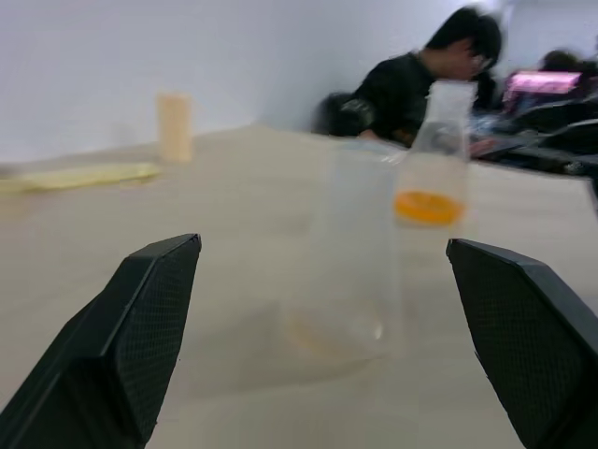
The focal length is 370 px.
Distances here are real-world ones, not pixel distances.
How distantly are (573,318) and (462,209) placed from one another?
41.6 centimetres

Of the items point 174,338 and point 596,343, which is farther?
point 174,338

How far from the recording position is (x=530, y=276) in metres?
0.07

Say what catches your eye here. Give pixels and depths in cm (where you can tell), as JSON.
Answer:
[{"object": "bottle", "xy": [428, 208], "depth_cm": 44.4}, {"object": "seated person", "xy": [410, 84]}]

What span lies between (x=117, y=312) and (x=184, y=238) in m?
0.03

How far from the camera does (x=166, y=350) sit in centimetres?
7.6

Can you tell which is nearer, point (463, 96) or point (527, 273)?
point (527, 273)

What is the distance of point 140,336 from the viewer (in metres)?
0.07

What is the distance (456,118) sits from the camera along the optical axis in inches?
15.67

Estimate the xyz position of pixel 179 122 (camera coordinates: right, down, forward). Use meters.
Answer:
(-0.202, -0.176, 0.618)

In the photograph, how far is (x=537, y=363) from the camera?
0.219 feet

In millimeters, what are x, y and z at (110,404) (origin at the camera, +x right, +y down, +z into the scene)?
(-31, 30, 60)

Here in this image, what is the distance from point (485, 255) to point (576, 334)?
0.03 metres

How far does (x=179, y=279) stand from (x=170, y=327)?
0.01 metres

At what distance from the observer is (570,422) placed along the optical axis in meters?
0.06

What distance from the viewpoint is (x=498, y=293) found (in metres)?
0.08

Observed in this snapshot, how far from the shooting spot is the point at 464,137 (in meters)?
0.41

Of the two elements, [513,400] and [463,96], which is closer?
[513,400]
